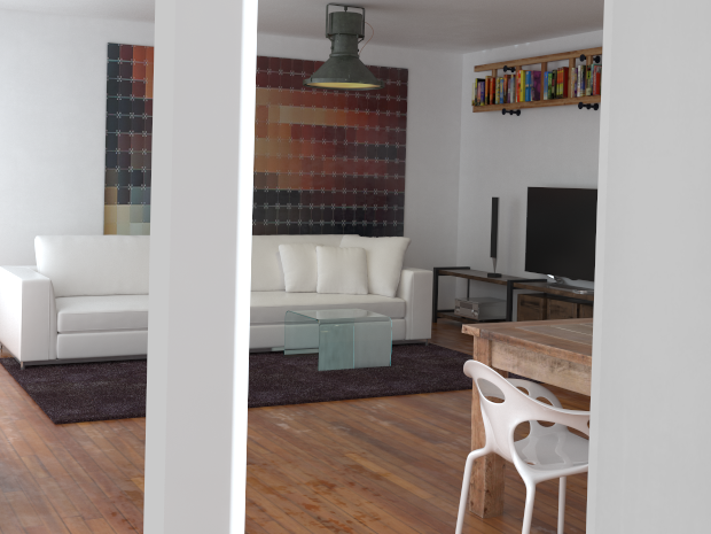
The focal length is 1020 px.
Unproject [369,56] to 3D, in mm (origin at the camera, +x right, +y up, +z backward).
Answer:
(130, 1894, -9085)

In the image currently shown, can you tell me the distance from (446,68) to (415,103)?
0.48 m

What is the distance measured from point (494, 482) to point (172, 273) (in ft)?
9.75

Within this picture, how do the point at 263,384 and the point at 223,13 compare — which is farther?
the point at 263,384

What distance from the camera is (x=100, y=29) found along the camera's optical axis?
26.1 feet

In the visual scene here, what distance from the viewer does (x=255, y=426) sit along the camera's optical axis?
17.4 ft

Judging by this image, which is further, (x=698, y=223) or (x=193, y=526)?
(x=193, y=526)

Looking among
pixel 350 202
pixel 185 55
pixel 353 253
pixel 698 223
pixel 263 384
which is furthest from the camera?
pixel 350 202

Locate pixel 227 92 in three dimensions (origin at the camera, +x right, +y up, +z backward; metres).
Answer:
(-0.16, 0.22, -1.26)

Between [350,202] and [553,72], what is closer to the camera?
[553,72]

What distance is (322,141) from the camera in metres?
8.93

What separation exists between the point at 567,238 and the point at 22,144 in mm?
4282

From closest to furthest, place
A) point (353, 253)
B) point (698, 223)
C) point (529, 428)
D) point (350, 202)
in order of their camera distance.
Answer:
point (698, 223)
point (529, 428)
point (353, 253)
point (350, 202)

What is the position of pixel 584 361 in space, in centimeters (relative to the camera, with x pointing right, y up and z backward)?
(76, -31, -338)

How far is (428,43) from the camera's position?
29.0 ft

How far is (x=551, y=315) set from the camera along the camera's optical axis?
7.98 metres

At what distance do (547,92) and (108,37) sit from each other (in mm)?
3548

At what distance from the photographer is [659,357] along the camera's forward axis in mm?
579

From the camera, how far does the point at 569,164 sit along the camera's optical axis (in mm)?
8216

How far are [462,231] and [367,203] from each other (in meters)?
1.02

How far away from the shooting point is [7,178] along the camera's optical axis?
7739 mm

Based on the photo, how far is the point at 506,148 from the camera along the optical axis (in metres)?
8.97

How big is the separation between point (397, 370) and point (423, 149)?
3.14 metres
